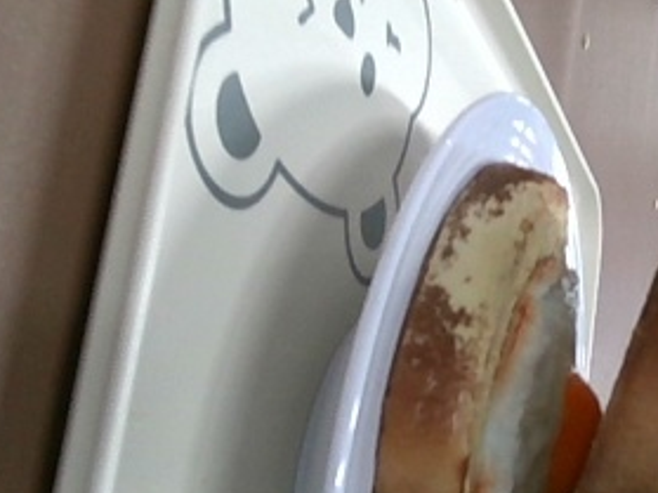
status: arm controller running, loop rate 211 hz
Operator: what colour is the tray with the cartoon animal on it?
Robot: the tray is white.
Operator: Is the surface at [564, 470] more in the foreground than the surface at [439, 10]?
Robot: Yes.
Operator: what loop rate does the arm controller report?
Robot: the arm controller reports a loop rate of 211 hz.
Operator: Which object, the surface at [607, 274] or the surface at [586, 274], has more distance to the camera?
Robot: The surface at [607, 274].
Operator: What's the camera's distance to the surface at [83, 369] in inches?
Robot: 5.9 inches.
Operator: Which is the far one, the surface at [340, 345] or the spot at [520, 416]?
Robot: The surface at [340, 345].
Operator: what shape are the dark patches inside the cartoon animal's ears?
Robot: rounded, like ovals
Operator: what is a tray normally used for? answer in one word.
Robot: carrying
